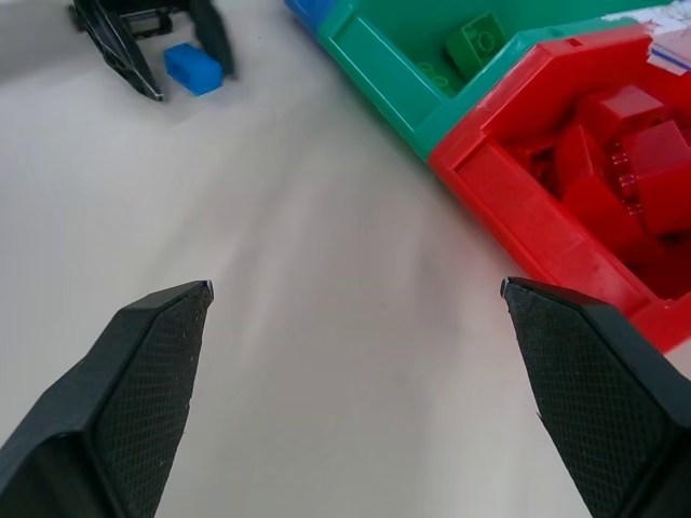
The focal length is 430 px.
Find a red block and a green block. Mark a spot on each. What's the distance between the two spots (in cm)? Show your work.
Red block: at (610, 113), depth ≈ 19.4 cm
Green block: at (478, 40), depth ≈ 27.8 cm
Gap in the image plane ≈ 8.4 cm
Depth gap = 27.8 - 19.4 = 8.4 cm
Total distance = √(gap in the image plane² + depth gap²) = √(8.4² + 8.4²) = 11.9 cm
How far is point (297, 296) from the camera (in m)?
0.196
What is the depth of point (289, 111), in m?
0.272
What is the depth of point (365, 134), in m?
0.264
